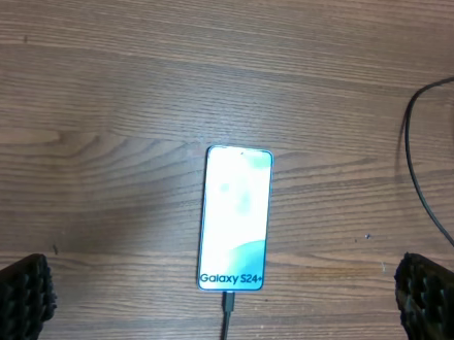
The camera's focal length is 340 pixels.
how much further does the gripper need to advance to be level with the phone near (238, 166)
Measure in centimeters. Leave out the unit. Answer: 26.0
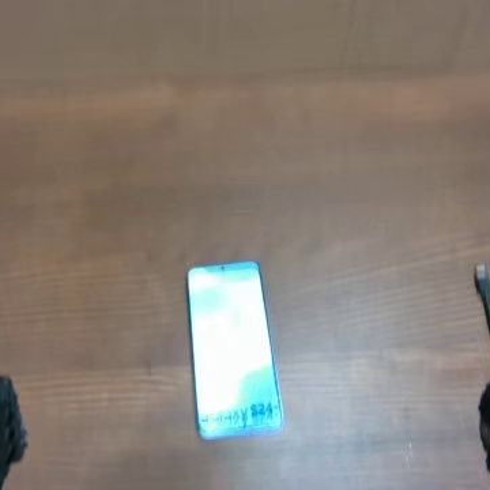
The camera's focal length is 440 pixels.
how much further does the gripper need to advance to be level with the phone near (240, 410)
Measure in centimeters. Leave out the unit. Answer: 21.7
